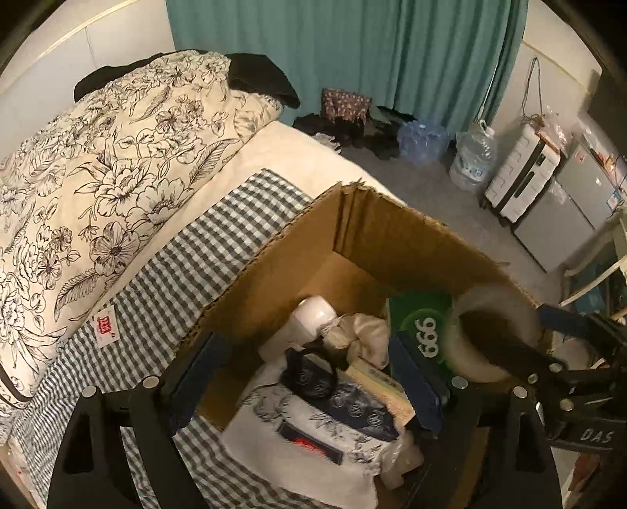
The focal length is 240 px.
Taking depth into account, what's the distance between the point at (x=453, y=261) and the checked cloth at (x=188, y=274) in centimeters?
~35 cm
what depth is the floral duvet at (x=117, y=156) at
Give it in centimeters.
~31 cm
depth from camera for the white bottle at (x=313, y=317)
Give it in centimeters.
~26 cm
